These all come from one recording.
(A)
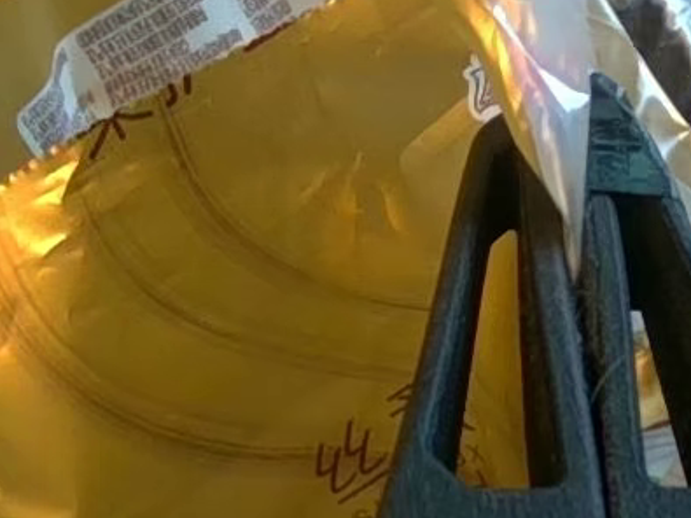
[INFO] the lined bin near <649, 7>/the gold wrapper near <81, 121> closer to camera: the gold wrapper
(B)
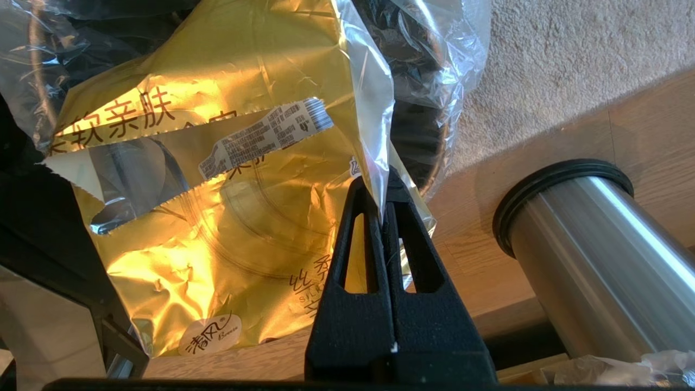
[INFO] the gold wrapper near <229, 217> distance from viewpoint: 13.0 cm
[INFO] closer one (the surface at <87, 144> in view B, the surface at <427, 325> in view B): the surface at <427, 325> in view B
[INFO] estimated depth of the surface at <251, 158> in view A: 13.5 cm
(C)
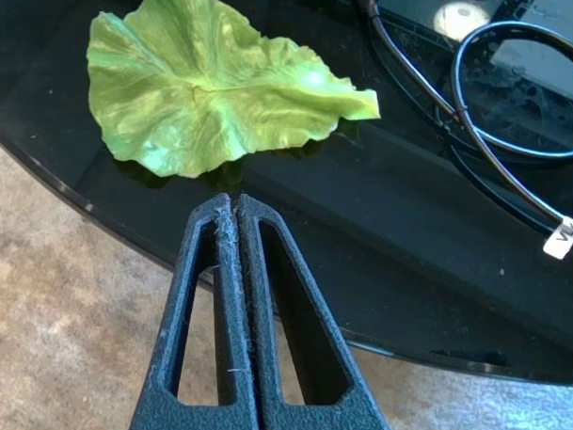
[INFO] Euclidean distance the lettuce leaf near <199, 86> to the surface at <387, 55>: 11.3 cm
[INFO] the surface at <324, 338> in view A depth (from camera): 14.7 cm
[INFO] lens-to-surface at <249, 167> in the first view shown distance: 13.5 cm
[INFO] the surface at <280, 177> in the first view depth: 13.7 cm
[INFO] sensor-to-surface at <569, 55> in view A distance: 11.4 cm
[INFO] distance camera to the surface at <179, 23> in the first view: 12.3 cm
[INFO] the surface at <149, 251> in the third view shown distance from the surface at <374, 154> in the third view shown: 13.5 cm
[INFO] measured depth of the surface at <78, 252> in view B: 38.0 cm
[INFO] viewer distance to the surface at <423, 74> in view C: 37.7 cm
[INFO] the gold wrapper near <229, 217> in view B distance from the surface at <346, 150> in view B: 5.0 cm
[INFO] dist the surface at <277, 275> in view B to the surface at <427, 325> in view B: 8.0 cm
